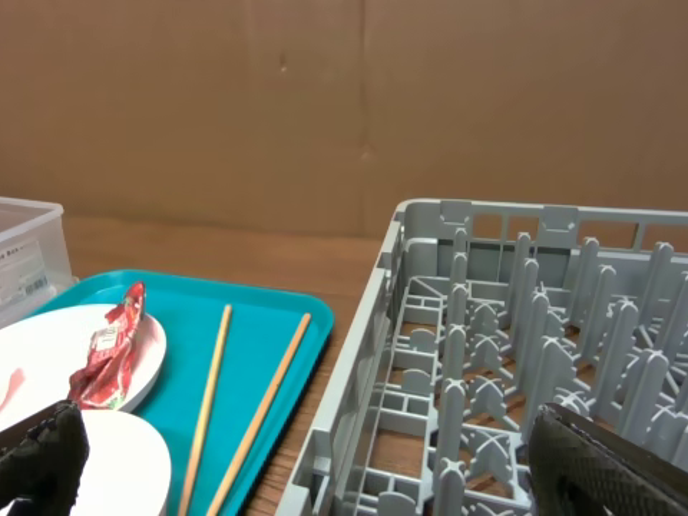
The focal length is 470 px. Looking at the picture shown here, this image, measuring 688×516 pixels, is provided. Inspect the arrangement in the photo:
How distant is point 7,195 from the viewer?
79.6 centimetres

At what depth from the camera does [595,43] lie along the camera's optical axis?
0.485 meters

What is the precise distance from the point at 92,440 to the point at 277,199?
0.424m

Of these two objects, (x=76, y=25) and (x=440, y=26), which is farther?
(x=76, y=25)

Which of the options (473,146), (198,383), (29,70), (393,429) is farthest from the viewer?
(29,70)

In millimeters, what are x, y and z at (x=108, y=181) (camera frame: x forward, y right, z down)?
(713, -377, -123)

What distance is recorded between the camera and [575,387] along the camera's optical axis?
0.354 meters

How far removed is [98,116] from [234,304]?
1.347 ft

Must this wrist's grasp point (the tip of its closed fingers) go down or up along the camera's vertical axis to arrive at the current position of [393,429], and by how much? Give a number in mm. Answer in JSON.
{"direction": "down", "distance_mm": 85}

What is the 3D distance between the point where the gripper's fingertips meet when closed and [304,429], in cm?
25.5

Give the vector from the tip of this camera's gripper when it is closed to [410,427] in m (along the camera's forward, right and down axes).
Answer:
(0.230, 0.053, 0.082)

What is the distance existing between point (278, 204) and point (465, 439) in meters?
0.429

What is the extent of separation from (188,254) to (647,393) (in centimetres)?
51.0

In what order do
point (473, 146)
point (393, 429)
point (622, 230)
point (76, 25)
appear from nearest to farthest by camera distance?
point (393, 429)
point (622, 230)
point (473, 146)
point (76, 25)

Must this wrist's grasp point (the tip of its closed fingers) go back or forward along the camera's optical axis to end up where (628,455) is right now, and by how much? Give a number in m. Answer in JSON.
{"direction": "back", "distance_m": 0.021}

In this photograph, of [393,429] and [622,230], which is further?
[622,230]

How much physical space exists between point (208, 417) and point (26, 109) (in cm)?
65.4

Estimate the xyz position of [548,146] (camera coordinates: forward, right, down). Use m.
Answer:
(0.535, 0.226, -0.124)

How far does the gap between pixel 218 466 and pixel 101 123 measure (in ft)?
1.899

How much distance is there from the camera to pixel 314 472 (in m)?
0.203

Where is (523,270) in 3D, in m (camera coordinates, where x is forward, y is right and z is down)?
(0.418, 0.155, 0.011)

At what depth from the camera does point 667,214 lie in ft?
1.377

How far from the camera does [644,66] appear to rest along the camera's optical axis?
484 mm

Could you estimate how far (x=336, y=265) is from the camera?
22.39 inches

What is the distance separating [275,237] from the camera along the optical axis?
2.137ft

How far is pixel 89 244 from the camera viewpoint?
0.646 m

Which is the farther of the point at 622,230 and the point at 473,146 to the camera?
the point at 473,146
